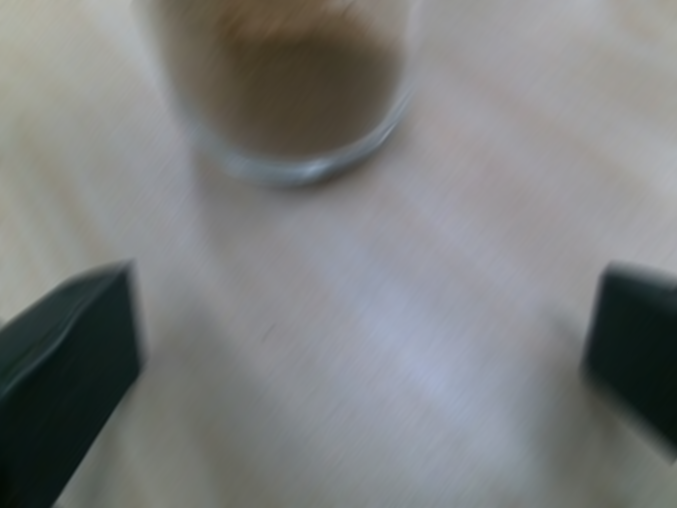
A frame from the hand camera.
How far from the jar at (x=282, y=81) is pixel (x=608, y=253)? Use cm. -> Estimated: 11.7 centimetres.
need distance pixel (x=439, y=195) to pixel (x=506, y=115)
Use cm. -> I'd say 5.0 centimetres.
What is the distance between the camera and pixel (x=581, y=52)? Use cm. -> 20.1 centimetres or so.
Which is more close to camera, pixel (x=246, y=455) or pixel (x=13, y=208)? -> Pixel (x=246, y=455) is closest.
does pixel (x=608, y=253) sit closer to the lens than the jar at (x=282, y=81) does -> No.
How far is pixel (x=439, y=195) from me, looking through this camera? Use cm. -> Depth: 16.0 centimetres.
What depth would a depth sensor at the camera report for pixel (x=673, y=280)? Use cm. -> The depth is 15.0 centimetres.
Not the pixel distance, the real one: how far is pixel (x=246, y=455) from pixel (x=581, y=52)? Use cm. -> Looks like 20.7 centimetres.
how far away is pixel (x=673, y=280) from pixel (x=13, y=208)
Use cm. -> ~21.5 centimetres
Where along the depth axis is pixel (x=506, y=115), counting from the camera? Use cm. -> Somewhere near 18.1 centimetres.
